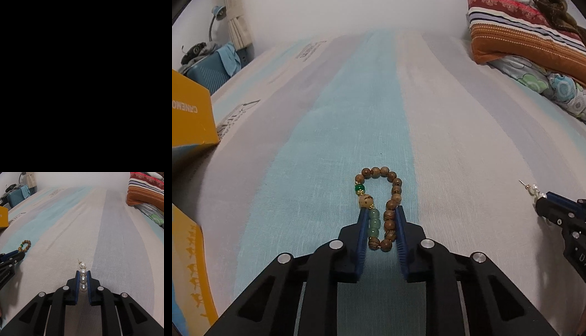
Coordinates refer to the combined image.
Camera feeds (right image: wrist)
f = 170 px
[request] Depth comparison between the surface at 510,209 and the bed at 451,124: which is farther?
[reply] bed at 451,124
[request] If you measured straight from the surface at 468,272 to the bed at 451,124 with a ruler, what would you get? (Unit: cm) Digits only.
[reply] 18.6
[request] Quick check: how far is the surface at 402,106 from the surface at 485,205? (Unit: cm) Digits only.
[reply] 17.4
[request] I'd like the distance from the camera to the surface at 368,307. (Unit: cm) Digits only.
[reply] 7.9
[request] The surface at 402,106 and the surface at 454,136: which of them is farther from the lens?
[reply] surface at 402,106
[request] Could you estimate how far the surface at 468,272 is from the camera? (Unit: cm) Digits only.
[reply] 5.9
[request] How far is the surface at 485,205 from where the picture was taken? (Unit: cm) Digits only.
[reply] 12.3
